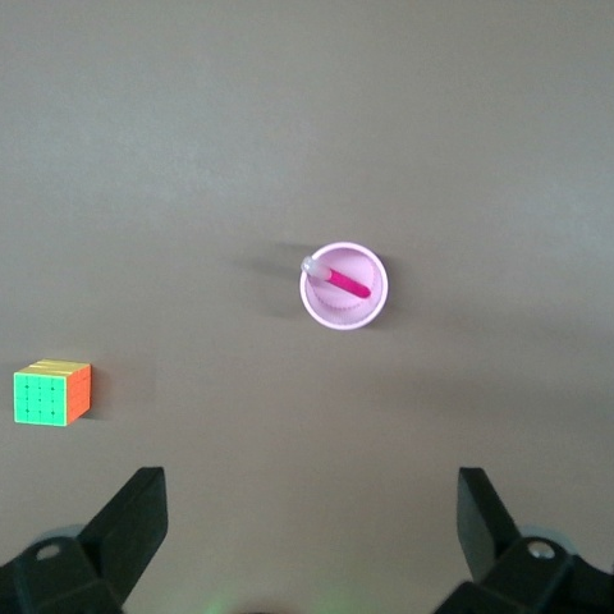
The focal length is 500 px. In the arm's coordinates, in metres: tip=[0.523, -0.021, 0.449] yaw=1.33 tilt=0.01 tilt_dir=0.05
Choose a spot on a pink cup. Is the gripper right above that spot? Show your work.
Pink cup: pixel (342, 312)
Going straight down, the gripper lands at: (335, 328)
Gap right in the image ≈ 0.009 m
Gap up in the image ≈ 0.023 m
Image right, in the arm's axes = (cos(yaw), sin(yaw)) = (cos(1.33), sin(1.33)) = (0.238, 0.971)
Image up, in the arm's axes = (-sin(yaw), cos(yaw)) = (-0.971, 0.238)
Move = gap right × image right + gap up × image up = 0.009 × (0.238, 0.971) + 0.023 × (-0.971, 0.238) = (-0.020, 0.014) m
Goal = tip + move = (0.523, -0.021) + (-0.020, 0.014) = (0.503, -0.007) m
Distance to move = √((-0.020)² + 0.014²) = 0.024 m
Lined up (within 0.02 m)? 0.024 ≥ 0.02, so no
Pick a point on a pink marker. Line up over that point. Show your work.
Pink marker: pixel (312, 267)
Going straight down, the gripper lands at: (335, 328)
Gap right in the image ≈ -0.020 m
Gap up in the image ≈ 0.076 m
Image right, in the arm's axes = (cos(yaw), sin(yaw)) = (cos(1.33), sin(1.33)) = (0.238, 0.971)
Image up, in the arm's axes = (-sin(yaw), cos(yaw)) = (-0.971, 0.238)
Move = gap right × image right + gap up × image up = -0.020 × (0.238, 0.971) + 0.076 × (-0.971, 0.238) = (-0.079, -0.001) m
Goal = tip + move = (0.523, -0.021) + (-0.079, -0.001) = (0.444, -0.022) m
Distance to move = √((-0.079)² + (-0.001)²) = 0.079 m
Lined up before the move (within 0.02 m)? 0.079 ≥ 0.02, so no
